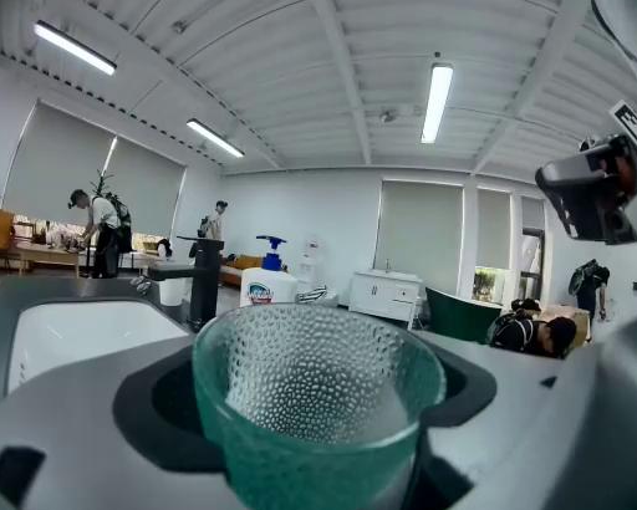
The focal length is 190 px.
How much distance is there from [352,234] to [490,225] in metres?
2.660

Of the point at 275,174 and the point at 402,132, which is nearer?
the point at 402,132

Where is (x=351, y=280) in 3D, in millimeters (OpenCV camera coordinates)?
(622, 484, 3502)

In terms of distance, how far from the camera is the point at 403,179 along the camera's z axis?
10.791 feet

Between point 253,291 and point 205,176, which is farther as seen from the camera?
point 205,176

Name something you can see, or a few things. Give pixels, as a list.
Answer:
- green dimpled glass cup (314, 409)

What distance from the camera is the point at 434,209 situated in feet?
10.347

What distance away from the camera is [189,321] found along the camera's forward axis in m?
0.338

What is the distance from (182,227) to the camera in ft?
12.474

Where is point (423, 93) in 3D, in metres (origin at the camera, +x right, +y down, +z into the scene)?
(1.227, -1.846, 1.572)

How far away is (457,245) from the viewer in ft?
9.866

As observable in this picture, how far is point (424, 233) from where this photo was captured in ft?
10.547

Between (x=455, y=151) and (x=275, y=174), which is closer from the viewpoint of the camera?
(x=455, y=151)

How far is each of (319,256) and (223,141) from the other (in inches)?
106.67

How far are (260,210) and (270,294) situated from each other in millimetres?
4231

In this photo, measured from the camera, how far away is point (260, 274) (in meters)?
0.271

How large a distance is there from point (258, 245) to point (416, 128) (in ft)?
12.312

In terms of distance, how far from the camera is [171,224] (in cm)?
359.6
